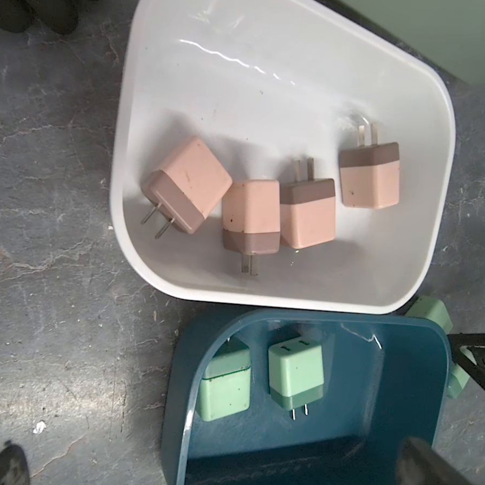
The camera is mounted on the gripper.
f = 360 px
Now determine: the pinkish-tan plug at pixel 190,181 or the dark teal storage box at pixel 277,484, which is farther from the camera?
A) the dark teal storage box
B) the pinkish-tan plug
A)
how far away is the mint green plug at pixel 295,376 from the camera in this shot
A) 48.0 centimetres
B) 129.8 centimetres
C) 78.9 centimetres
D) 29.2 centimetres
D)
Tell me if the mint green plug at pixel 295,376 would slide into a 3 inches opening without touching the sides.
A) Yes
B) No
A)
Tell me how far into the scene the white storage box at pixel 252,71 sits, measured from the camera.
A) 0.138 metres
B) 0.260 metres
B)
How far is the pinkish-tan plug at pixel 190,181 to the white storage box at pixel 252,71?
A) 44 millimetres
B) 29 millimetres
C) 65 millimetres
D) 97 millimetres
D)
